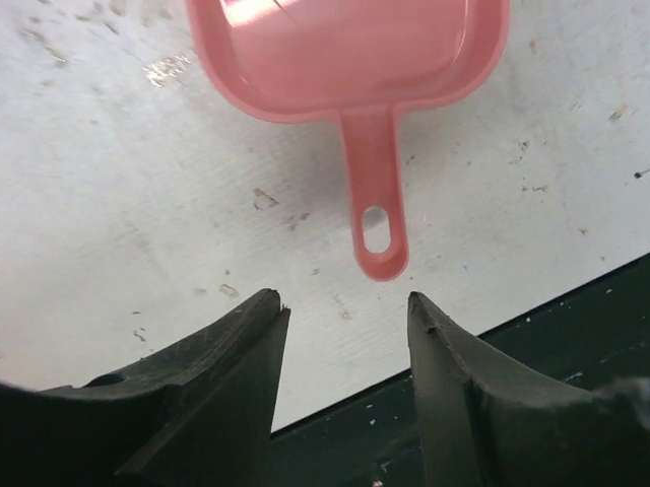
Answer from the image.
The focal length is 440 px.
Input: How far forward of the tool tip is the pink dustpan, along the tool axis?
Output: 0.131 m ahead.
